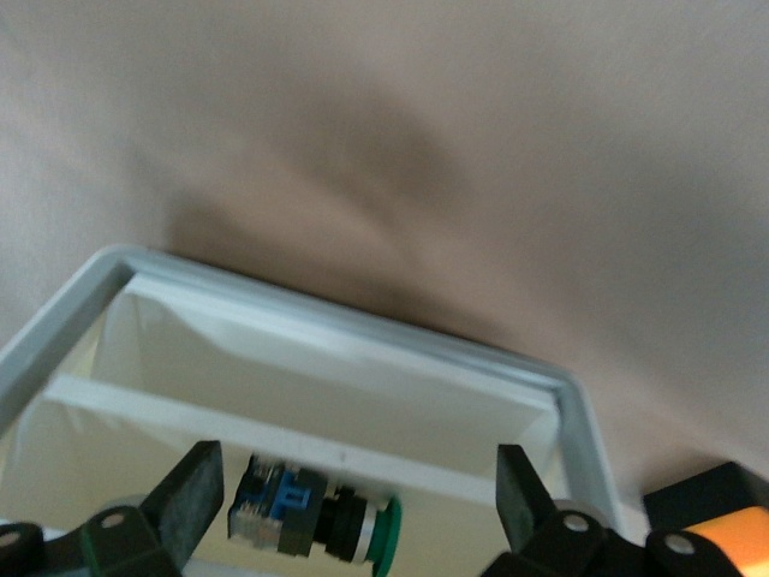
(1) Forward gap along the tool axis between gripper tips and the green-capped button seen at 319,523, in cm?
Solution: About 5.0 cm.
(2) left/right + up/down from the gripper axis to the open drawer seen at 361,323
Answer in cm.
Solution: Left: 0.6 cm, up: 3.5 cm.
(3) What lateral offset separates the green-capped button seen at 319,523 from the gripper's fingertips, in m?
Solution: Left: 0.022 m.
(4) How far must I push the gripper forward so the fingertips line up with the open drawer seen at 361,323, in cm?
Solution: About 10.8 cm.
